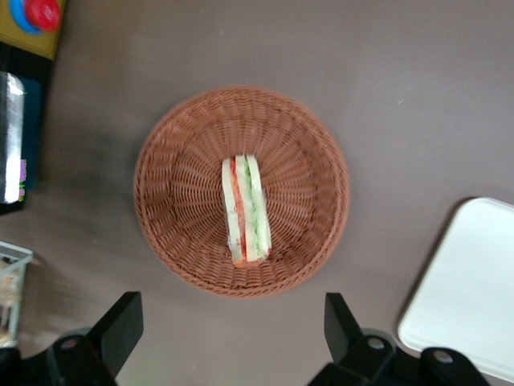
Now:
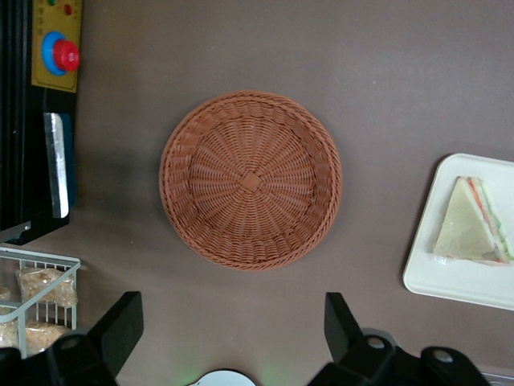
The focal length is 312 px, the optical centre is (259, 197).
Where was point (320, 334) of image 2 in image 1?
[295, 377]
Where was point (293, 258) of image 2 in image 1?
[277, 290]
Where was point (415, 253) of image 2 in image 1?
[417, 303]
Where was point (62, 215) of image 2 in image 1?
[7, 201]
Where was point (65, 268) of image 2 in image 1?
[11, 261]
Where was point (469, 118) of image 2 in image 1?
[502, 159]
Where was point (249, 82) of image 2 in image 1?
[257, 79]
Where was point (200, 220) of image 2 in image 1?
[176, 229]
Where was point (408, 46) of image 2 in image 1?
[445, 66]
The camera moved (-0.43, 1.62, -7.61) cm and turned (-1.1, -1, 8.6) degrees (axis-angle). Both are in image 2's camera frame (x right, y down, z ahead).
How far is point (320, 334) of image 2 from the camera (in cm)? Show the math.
Same point in image 1: (295, 377)
Lens distortion: small
With the camera's turn undone = (295, 377) rotated by (1.1, 1, -8.6) degrees = (326, 362)
Parallax in y = 362 − 334 = 28 px
Pixels from centre = 362 − 197 = 165 px
Depth = (focal length × move down − pixels from centre × move ahead) ÷ parallax = (312 × 1.62 − 165 × (-7.61)) ÷ 28 = (505.44 − (-1255.65)) ÷ 28 = 1761.09 ÷ 28 = 62.9 cm
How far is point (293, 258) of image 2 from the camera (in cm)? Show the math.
Same point in image 1: (277, 290)
Lens distortion: small
With the camera's turn undone = (277, 290) rotated by (1.1, 1, -8.6) degrees = (296, 280)
Parallax in y = 280 − 258 = 22 px
Pixels from centre = 280 − 197 = 83 px
Depth = (focal length × move down − pixels from centre × move ahead) ÷ parallax = (312 × 1.62 − 83 × (-7.61)) ÷ 22 = (505.44 − (-631.63)) ÷ 22 = 1137.07 ÷ 22 = 51.7 cm
